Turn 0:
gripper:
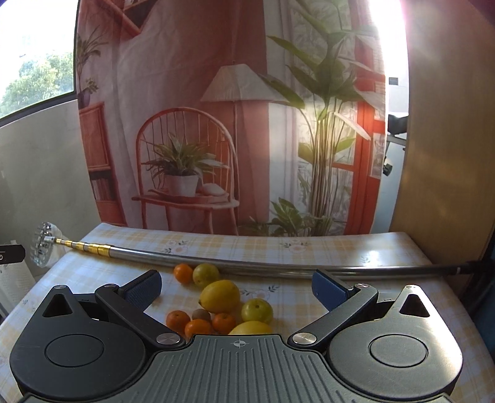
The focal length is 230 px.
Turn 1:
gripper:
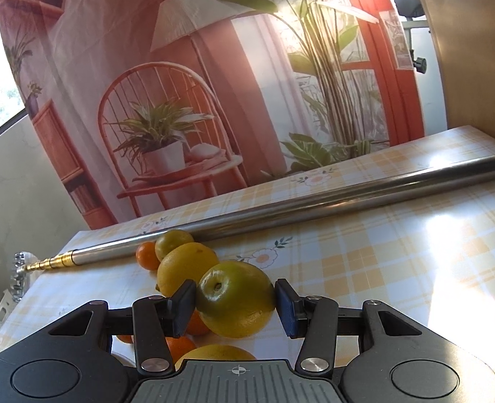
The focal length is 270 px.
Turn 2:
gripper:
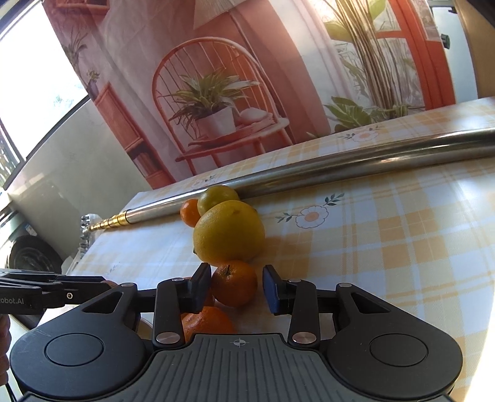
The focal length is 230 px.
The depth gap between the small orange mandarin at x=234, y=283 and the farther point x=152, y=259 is 0.145m.
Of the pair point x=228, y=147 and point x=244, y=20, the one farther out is point x=228, y=147.
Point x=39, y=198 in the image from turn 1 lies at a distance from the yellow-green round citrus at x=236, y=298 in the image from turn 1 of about 1.361m.
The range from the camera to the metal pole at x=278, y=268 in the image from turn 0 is 0.412m.
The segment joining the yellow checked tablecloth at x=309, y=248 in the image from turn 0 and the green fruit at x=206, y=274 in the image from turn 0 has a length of 0.248m.
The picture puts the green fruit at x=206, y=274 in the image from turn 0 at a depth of 0.388m.
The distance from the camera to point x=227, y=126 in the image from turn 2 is 0.695m.
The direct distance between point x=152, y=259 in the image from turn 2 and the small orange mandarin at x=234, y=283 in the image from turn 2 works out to 0.182m.
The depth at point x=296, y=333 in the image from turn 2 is 0.058m.
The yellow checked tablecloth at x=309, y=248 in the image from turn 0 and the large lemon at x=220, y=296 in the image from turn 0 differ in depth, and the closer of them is the large lemon.
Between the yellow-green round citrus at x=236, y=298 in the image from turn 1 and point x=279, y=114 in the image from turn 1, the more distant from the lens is point x=279, y=114 in the image from turn 1.
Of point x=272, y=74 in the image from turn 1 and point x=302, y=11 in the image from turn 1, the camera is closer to point x=302, y=11 in the image from turn 1.
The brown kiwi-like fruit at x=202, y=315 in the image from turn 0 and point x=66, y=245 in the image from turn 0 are 0.472m apart.
